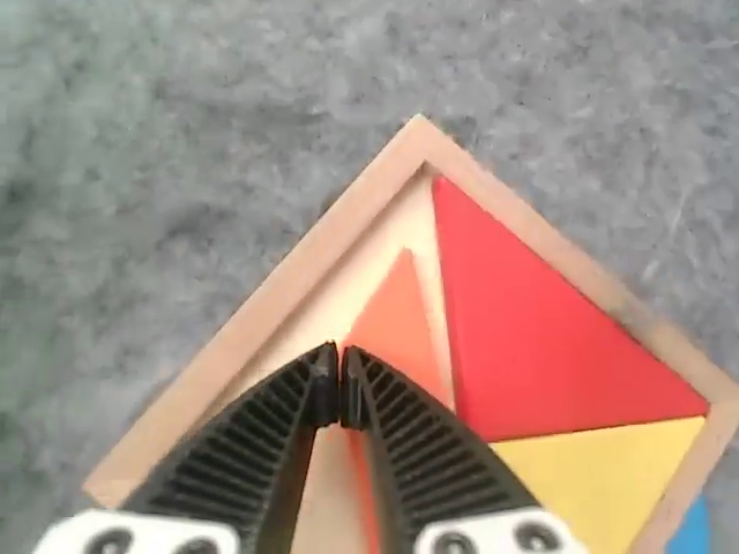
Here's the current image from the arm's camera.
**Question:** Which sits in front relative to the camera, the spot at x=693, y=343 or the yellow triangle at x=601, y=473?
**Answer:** The yellow triangle at x=601, y=473.

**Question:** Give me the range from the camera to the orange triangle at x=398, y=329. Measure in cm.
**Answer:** 13.3 cm.

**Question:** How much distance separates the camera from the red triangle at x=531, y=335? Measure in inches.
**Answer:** 5.3 in.

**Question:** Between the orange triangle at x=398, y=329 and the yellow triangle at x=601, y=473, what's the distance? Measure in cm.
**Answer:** 6.2 cm.

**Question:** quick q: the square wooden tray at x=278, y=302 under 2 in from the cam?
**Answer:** No.

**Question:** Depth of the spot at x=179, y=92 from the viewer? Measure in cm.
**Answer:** 13.6 cm.

